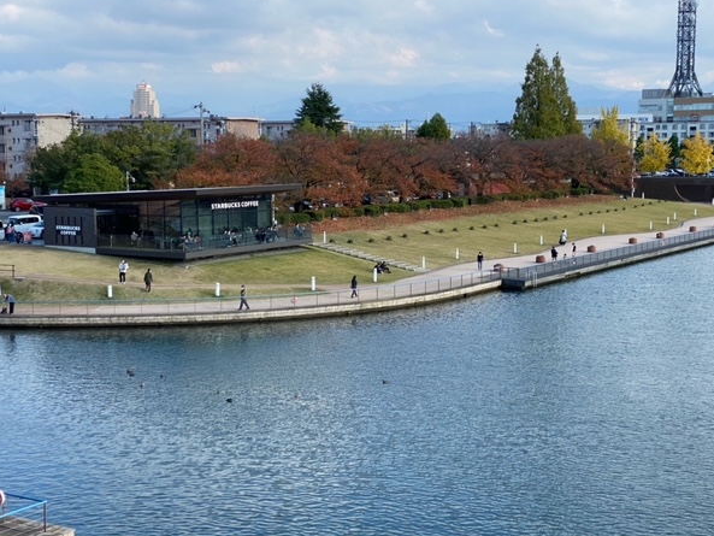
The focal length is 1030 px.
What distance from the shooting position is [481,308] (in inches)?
2495

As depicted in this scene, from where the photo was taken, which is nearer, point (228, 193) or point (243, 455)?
point (243, 455)

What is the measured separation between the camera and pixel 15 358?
1923 inches

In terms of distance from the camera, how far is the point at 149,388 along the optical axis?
43.6 m

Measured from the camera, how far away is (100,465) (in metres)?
33.8

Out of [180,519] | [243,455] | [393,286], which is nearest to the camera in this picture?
[180,519]

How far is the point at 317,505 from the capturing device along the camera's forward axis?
30.6 m

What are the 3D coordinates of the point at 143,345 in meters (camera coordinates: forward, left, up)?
(51.61, 10.67, -3.86)

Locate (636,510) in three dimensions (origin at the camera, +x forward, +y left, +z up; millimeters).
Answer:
(30106, -8192, -7098)

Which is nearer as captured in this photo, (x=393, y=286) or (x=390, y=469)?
(x=390, y=469)

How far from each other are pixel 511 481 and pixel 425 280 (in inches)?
1511

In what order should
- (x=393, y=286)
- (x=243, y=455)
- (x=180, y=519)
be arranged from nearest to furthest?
1. (x=180, y=519)
2. (x=243, y=455)
3. (x=393, y=286)

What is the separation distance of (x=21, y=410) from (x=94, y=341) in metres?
12.5

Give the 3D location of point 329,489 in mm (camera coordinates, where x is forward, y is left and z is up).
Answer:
(31841, 856, -6854)

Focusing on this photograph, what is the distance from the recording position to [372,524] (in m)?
29.3

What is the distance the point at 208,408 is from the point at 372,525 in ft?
42.6

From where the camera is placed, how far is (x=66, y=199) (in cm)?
6941

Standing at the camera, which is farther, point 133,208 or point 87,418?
point 133,208

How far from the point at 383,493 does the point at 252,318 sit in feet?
88.9

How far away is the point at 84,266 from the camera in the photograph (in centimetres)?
6509

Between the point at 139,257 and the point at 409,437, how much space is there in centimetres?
3490

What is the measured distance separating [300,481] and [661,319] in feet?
112

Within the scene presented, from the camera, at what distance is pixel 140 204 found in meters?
69.0
